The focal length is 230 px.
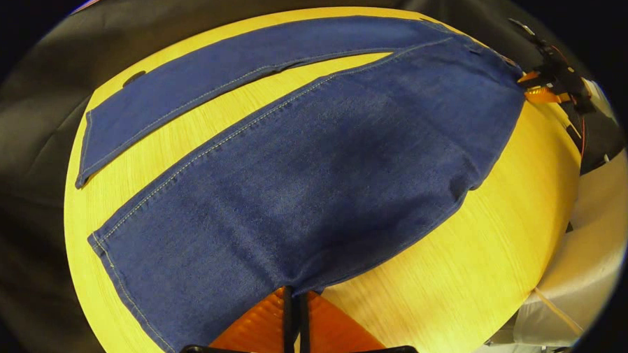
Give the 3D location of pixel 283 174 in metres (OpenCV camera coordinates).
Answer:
(-0.022, -0.002, 0.164)

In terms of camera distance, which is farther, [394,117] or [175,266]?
[394,117]

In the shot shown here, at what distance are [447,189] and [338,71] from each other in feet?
0.619

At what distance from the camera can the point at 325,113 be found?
197 millimetres

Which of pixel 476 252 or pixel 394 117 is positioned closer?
pixel 476 252

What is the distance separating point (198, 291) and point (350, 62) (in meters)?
0.322

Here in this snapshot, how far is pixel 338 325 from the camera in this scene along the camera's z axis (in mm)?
82

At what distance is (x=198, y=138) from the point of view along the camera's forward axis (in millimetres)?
192

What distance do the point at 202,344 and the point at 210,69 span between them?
338mm

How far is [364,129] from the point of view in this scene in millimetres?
187

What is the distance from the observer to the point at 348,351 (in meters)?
0.061

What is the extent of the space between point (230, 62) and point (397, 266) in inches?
12.71

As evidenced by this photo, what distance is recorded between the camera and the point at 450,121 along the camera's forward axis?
202 mm

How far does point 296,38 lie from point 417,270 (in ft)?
1.216

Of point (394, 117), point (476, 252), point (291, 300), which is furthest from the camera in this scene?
point (394, 117)

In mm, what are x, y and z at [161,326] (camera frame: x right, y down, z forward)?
(-109, 118, 96)

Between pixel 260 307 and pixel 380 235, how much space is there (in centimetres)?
9.3

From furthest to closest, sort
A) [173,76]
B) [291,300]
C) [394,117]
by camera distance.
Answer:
1. [173,76]
2. [394,117]
3. [291,300]

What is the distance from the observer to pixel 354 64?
0.841 feet

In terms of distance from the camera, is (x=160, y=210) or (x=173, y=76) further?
(x=173, y=76)

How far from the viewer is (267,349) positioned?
0.199 ft

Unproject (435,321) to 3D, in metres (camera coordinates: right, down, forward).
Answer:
(0.093, 0.115, 0.112)

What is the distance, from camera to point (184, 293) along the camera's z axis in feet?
0.373
